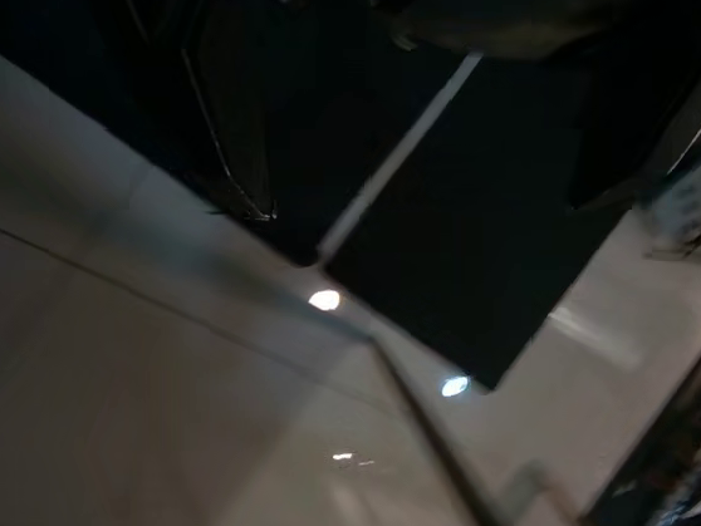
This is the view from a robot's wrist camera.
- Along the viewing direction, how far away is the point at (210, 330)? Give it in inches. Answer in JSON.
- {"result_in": 36.5}
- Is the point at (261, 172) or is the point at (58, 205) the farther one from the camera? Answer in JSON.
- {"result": "point at (58, 205)"}
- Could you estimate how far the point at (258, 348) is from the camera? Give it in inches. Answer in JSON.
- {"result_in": 37.7}
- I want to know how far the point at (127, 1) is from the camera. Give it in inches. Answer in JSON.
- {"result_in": 3.2}
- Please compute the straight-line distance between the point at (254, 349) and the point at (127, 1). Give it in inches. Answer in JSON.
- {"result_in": 35.8}
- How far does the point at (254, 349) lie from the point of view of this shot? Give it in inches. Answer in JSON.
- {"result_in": 37.7}
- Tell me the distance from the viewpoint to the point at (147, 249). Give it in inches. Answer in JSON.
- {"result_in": 34.2}
